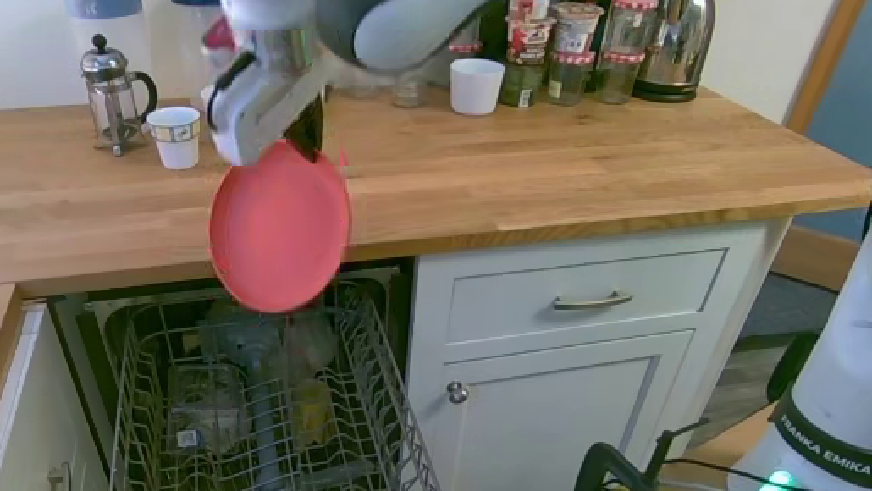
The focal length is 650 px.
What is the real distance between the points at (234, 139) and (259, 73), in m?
0.062
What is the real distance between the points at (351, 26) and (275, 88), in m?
0.180
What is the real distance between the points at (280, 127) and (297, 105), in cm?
2.8
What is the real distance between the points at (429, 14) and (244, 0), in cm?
16.5
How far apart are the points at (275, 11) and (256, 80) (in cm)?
7.1
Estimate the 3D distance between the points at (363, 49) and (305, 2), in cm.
11.3
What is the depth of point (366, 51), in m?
0.453
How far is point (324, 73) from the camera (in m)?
0.649
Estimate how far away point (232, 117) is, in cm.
57.7
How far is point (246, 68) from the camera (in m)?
0.571
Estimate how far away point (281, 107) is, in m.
0.624
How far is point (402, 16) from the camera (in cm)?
43.2
